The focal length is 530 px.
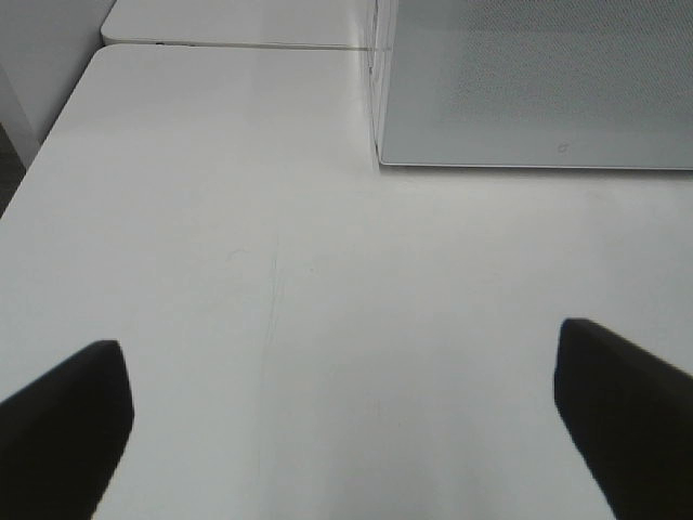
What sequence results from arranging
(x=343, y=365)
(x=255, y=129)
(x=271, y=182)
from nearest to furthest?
(x=343, y=365) < (x=271, y=182) < (x=255, y=129)

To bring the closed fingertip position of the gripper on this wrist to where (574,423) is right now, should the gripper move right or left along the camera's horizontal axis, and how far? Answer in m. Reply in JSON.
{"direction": "right", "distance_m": 0.049}

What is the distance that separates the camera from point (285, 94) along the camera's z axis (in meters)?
0.630

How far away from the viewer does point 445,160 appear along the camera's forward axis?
1.716ft

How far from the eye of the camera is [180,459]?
348 mm

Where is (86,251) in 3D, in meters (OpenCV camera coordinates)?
(-0.222, 0.013, 0.463)

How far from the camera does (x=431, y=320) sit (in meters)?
0.425

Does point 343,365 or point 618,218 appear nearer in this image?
point 343,365

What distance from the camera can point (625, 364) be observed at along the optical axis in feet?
0.315

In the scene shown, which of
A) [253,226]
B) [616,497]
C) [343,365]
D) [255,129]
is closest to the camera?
[616,497]

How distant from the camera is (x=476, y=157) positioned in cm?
52.3

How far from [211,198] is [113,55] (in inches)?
11.85

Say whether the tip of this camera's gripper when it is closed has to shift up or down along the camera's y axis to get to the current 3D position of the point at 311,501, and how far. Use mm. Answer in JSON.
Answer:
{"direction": "down", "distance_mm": 132}

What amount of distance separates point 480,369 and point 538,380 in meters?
0.042

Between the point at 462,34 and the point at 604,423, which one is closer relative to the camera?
the point at 604,423

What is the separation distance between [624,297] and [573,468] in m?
0.159

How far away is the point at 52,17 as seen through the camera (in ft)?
1.943

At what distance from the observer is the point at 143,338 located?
40.7 cm

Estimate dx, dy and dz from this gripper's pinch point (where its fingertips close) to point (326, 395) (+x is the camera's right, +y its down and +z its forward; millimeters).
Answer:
(-13, 81, 259)

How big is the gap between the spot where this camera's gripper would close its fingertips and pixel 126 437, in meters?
0.050

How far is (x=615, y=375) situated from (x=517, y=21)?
0.386m

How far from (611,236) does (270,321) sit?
12.43 inches

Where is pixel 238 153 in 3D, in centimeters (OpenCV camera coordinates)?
(-11.0, -8.6, 55.7)

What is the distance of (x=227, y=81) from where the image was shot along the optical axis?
0.646 meters

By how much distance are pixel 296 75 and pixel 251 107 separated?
84mm

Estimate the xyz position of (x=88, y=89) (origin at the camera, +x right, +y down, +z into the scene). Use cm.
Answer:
(-29.8, -17.1, 62.6)

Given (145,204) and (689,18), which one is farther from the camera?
(145,204)
